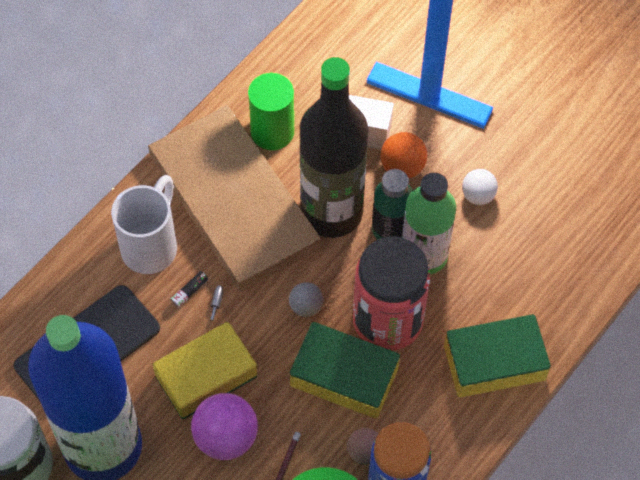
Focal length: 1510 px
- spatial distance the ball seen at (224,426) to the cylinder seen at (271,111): 1.3 feet
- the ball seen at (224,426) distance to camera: 5.3 feet
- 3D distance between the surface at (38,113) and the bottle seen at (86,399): 4.3 feet
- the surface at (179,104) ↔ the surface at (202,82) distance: 0.2 feet
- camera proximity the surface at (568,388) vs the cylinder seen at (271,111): the cylinder seen at (271,111)
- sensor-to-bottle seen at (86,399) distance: 4.8 feet
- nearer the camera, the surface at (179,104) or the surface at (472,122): the surface at (472,122)
